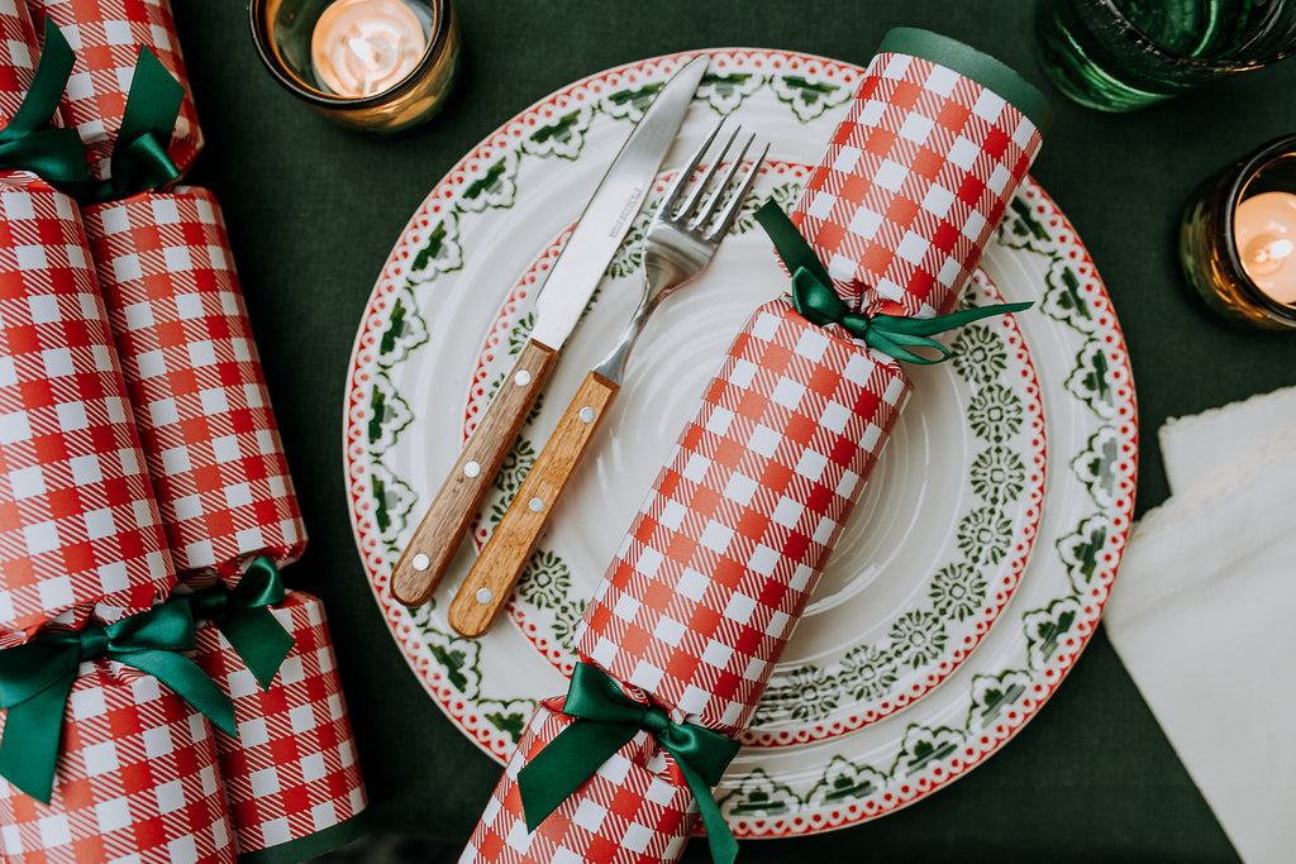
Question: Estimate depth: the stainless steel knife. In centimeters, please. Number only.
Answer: 33.3

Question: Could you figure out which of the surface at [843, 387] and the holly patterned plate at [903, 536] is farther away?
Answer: holly patterned plate at [903, 536]

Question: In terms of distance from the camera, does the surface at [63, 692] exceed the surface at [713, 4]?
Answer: No.

